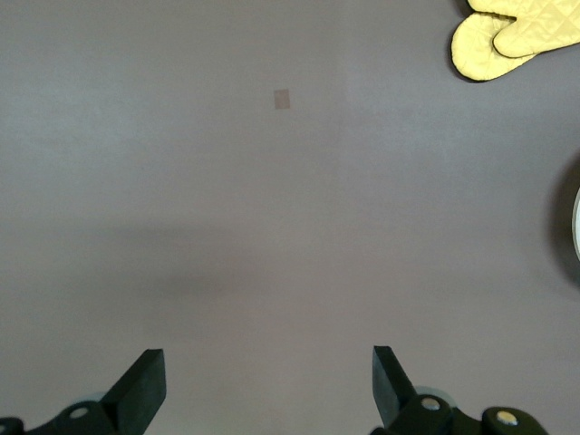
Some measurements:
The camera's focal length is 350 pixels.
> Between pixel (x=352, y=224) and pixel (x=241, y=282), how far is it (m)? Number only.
0.212
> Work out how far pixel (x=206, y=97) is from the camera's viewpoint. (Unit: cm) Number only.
55.2
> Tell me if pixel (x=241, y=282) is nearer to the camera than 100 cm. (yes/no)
yes
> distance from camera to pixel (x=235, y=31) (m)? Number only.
0.537
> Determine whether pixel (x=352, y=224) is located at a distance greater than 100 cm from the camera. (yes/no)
no
